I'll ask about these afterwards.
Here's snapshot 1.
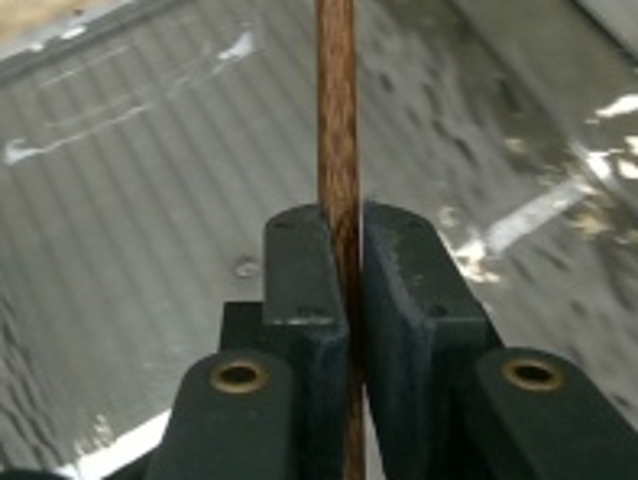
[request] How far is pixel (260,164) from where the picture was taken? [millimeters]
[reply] Along the camera's viewing axis, pixel (260,164) is 252 mm out.
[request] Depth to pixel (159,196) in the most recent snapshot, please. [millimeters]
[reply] The estimated depth of pixel (159,196) in the most recent snapshot from the camera is 247 mm.
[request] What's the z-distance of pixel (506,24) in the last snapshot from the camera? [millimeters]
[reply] From the look of it, pixel (506,24) in the last snapshot is 198 mm from the camera.
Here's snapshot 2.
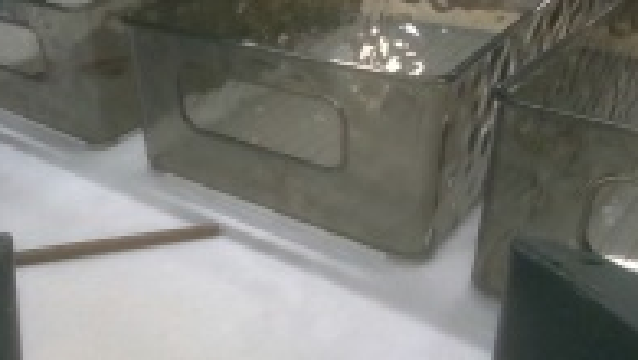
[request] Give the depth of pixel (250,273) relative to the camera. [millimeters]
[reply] Pixel (250,273) is at a depth of 281 mm.
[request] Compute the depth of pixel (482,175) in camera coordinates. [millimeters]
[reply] In this image, the depth of pixel (482,175) is roughly 310 mm.
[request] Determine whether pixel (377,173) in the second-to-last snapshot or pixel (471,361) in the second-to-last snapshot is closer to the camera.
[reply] Between pixel (377,173) in the second-to-last snapshot and pixel (471,361) in the second-to-last snapshot, the one more in the foreground is pixel (471,361) in the second-to-last snapshot.
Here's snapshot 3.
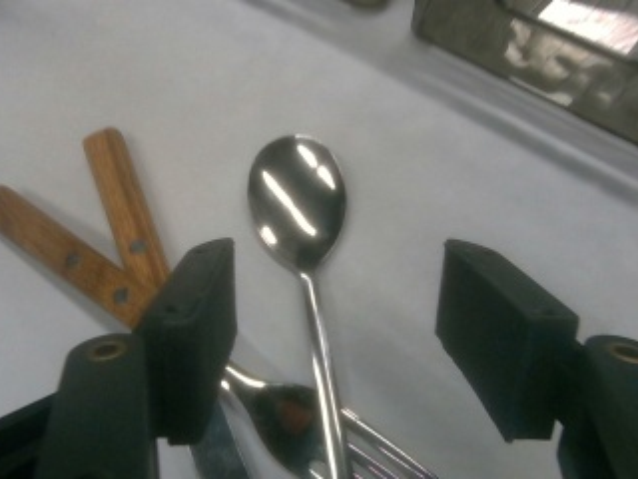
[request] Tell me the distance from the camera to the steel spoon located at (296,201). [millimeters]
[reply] Measured from the camera, the steel spoon located at (296,201) is 159 mm away.
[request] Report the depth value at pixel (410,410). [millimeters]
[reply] From the viewpoint of this photo, pixel (410,410) is 136 mm away.
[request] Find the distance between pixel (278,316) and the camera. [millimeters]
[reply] Pixel (278,316) sits 151 mm from the camera.
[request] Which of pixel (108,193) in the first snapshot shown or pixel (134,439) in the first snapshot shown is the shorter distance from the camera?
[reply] Comparing pixel (108,193) in the first snapshot shown and pixel (134,439) in the first snapshot shown, the smaller distance from the camera belongs to pixel (134,439) in the first snapshot shown.
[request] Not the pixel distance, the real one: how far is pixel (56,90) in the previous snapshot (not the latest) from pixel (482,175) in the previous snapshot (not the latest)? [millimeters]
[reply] The real-world distance between pixel (56,90) in the previous snapshot (not the latest) and pixel (482,175) in the previous snapshot (not the latest) is approximately 219 mm.
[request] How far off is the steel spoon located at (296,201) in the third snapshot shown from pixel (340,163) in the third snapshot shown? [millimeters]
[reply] Measured in 3D, the distance from pixel (340,163) in the third snapshot shown to the steel spoon located at (296,201) in the third snapshot shown is 30 mm.
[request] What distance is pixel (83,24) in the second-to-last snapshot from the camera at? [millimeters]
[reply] Pixel (83,24) in the second-to-last snapshot sits 334 mm from the camera.
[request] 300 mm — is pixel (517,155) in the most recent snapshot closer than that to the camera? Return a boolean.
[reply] true
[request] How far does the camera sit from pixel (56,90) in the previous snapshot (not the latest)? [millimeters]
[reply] Seen from the camera, pixel (56,90) in the previous snapshot (not the latest) lies at a depth of 369 mm.
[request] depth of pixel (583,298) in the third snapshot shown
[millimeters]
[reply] The depth of pixel (583,298) in the third snapshot shown is 148 mm.
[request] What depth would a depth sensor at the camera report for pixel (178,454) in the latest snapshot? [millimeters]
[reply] The distance between the lens and pixel (178,454) in the latest snapshot is 134 mm.
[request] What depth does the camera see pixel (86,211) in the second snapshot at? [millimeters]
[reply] Pixel (86,211) in the second snapshot lies at roughly 319 mm from the camera.
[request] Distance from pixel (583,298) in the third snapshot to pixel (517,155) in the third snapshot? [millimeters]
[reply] Pixel (517,155) in the third snapshot and pixel (583,298) in the third snapshot are 60 mm apart.
